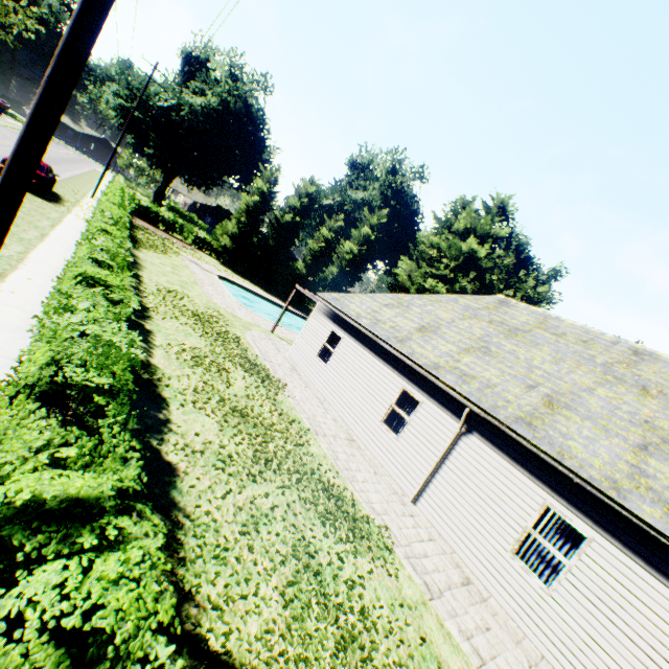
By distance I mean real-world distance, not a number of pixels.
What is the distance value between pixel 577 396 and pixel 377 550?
271 inches

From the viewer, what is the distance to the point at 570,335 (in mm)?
12219

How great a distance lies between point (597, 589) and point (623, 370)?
21.3ft

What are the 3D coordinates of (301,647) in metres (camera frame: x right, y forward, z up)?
(-0.42, 4.29, -4.01)

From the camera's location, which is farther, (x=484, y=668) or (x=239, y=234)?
(x=239, y=234)

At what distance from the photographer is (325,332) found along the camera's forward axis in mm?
15609

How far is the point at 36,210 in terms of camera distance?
15.3 meters

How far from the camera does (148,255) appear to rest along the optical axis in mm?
20391

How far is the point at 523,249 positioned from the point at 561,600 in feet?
232

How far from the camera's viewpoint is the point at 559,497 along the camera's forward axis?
7453 mm

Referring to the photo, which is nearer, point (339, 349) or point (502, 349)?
point (502, 349)

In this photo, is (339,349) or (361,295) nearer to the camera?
(339,349)

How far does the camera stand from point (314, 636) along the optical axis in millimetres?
4473

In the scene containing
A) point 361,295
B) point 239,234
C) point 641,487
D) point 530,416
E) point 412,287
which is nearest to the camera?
point 641,487

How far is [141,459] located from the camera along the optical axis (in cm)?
564

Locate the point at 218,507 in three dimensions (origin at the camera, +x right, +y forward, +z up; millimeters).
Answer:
(-1922, 5566, -2879)

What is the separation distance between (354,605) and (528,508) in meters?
4.86

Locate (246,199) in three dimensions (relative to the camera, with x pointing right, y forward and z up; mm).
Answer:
(-9407, 35625, 14417)

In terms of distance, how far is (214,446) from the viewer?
7.05 m

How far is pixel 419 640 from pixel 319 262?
40.0 meters

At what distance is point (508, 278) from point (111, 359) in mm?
71770

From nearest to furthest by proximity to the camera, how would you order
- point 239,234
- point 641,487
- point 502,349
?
1. point 641,487
2. point 502,349
3. point 239,234

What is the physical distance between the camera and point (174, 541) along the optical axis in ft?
15.0
